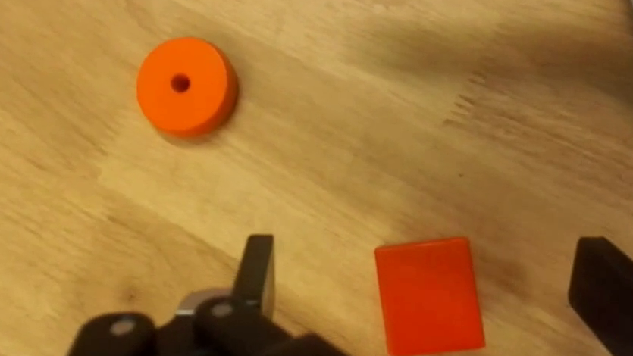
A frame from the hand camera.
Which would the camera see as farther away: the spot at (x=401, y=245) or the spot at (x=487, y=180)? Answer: spot at (x=487, y=180)
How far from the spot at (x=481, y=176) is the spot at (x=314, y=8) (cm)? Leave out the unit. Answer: 8.7
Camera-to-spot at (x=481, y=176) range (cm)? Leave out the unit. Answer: 19.3
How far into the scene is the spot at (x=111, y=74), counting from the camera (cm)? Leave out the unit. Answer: 21.9
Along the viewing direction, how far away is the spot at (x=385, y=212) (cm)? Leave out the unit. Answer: 19.7
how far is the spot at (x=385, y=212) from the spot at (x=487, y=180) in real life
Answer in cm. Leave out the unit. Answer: 3.7
